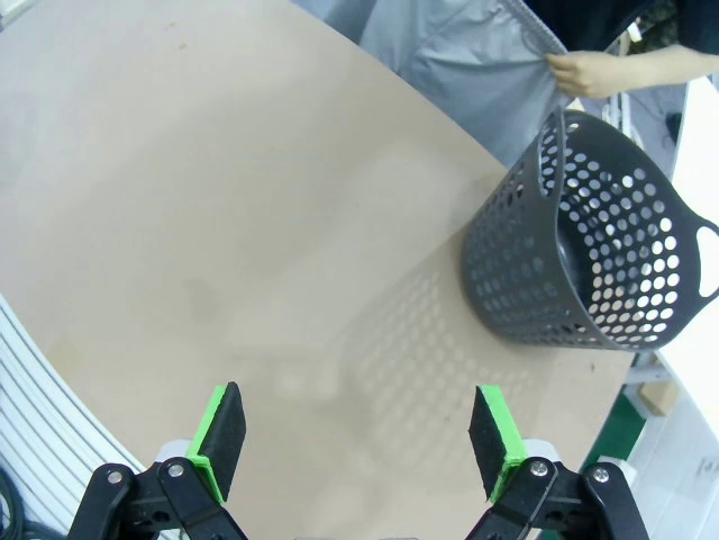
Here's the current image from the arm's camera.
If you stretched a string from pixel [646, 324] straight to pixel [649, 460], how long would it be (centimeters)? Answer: approx. 133.4 centimeters
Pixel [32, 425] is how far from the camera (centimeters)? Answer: approx. 33.4 centimeters
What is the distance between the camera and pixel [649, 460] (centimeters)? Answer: approx. 120.4 centimeters
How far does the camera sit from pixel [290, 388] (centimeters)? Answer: approx. 41.7 centimeters
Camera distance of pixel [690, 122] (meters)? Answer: approx. 0.785 meters
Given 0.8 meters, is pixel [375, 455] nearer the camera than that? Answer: yes
